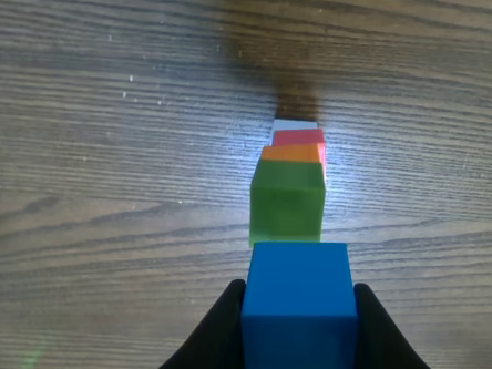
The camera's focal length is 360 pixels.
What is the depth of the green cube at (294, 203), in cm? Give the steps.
Real size ≈ 2.6 cm
Edge pixels: (250, 202), (322, 204)
Size in pixels = √((322 - 250)² + (204 - 202)²) = 72 px
Depth = focal length · real size / size in pixels = 360 · 2.6 / 72 = 13.0 cm
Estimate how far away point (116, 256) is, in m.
0.258
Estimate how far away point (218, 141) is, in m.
0.225
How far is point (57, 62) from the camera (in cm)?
20.7
